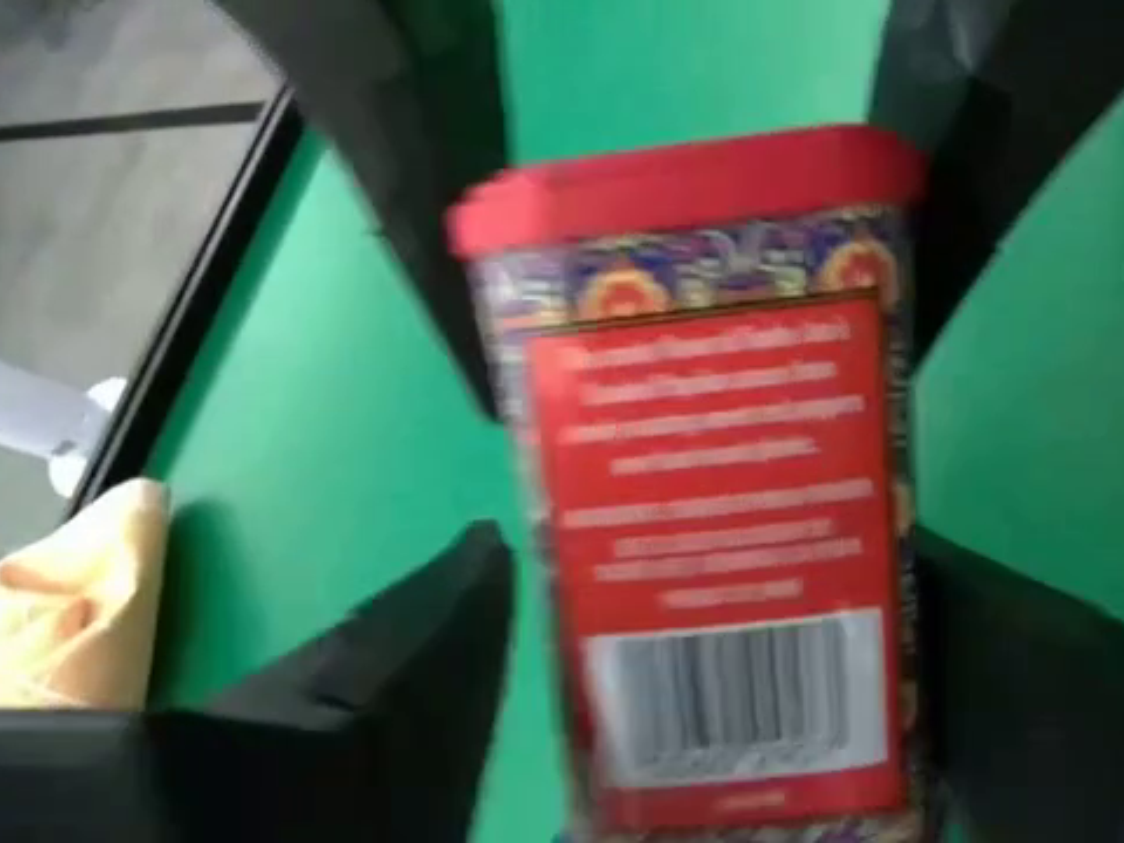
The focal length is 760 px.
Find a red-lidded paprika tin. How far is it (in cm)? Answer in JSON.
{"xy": [691, 268], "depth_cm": 6.2}
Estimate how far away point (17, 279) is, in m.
2.267
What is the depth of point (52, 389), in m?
1.643
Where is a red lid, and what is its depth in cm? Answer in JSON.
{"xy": [785, 174], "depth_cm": 5.9}
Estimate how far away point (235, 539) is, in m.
0.363
